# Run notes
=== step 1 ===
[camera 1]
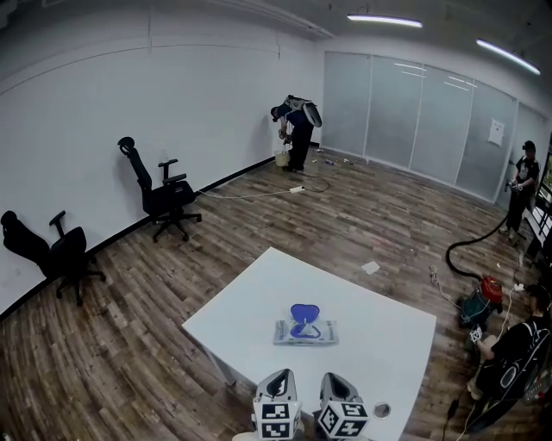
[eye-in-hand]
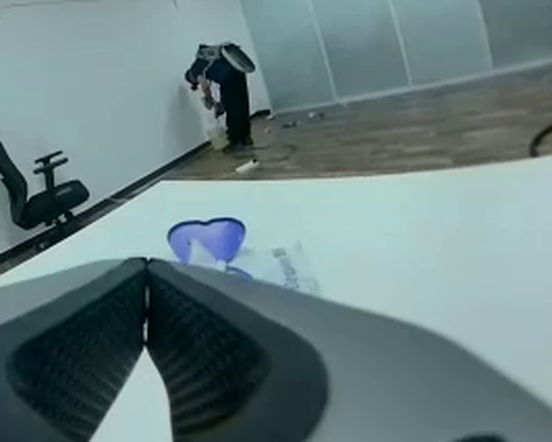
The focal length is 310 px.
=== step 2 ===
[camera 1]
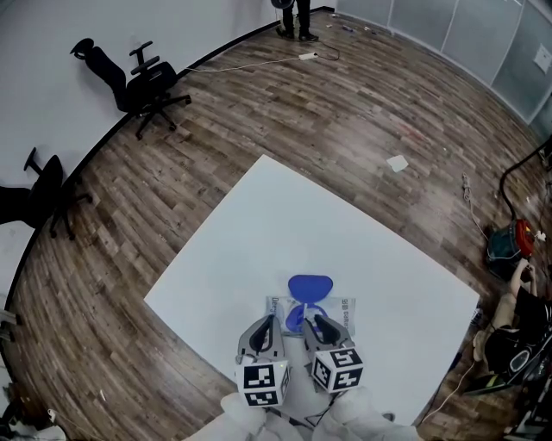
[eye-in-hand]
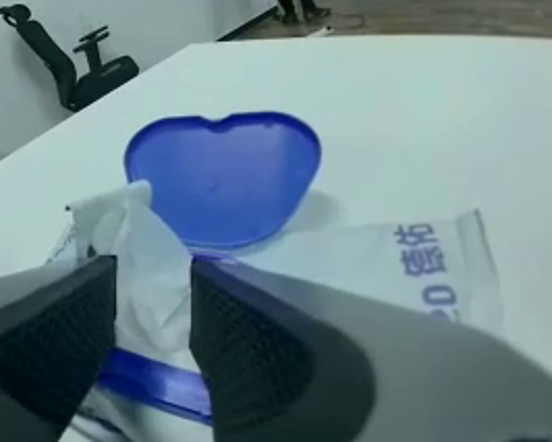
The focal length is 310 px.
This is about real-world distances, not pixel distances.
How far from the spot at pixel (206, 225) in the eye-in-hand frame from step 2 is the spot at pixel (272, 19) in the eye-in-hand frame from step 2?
Approximately 346 centimetres.

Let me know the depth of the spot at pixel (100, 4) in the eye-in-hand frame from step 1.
Approximately 229 centimetres.

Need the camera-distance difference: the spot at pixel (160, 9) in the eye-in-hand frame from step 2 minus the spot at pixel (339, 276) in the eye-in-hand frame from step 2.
Approximately 198 centimetres.

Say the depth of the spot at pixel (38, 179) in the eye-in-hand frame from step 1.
Approximately 206 centimetres.

